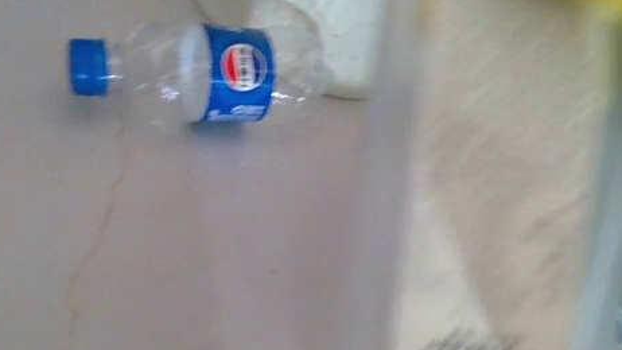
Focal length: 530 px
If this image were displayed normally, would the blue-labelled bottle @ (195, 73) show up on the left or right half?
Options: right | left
left
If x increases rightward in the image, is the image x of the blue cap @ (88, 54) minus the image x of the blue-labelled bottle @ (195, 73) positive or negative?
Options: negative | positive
negative
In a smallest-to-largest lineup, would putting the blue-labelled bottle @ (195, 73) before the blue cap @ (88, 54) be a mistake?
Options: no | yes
yes
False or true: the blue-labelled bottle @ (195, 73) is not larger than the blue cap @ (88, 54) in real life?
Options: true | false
false
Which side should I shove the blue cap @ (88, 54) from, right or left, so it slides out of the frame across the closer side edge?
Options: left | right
right
